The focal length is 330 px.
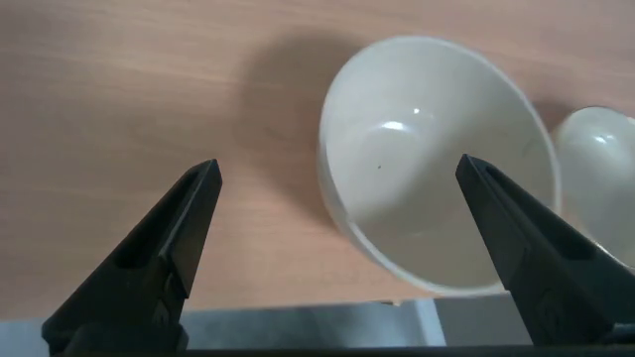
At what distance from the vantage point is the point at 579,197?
0.260m

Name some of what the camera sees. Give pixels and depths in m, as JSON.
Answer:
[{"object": "bowl", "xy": [437, 178], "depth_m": 0.213}]

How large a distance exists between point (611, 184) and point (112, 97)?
1.270ft

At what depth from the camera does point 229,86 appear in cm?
19.5

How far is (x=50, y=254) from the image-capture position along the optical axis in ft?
0.463

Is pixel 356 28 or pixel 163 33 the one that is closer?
pixel 163 33

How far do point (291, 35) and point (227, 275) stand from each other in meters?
0.162

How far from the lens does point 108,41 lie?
18.1 cm

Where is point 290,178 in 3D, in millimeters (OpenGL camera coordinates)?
(-15, 2, -188)

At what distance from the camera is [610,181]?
0.922 ft

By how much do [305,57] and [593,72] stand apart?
320mm

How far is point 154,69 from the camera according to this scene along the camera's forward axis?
0.603ft

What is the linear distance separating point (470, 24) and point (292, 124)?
8.32 inches

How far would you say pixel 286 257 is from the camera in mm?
172

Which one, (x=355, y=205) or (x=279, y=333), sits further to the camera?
(x=279, y=333)

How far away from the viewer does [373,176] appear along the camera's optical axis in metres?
0.204

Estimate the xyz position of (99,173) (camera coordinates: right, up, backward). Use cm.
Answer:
(-10.6, 0.4, -15.8)

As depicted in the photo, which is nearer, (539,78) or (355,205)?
(355,205)
